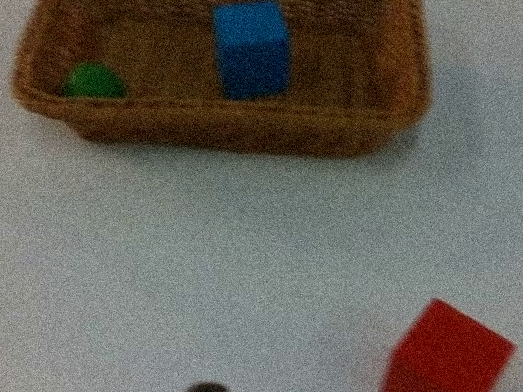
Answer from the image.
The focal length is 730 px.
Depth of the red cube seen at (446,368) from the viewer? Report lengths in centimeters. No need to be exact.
roughly 37 centimetres

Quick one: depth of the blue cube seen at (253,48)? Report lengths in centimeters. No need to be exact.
roughly 53 centimetres

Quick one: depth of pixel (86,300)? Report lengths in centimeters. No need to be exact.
roughly 46 centimetres

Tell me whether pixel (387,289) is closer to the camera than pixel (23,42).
yes

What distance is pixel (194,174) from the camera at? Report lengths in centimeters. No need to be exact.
roughly 54 centimetres

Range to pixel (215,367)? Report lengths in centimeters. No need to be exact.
roughly 43 centimetres

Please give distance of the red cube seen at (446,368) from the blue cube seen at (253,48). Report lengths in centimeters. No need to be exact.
roughly 27 centimetres

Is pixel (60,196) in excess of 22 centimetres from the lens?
yes

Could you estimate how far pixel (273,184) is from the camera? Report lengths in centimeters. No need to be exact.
roughly 53 centimetres

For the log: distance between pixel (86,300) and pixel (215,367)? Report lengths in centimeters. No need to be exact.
roughly 10 centimetres

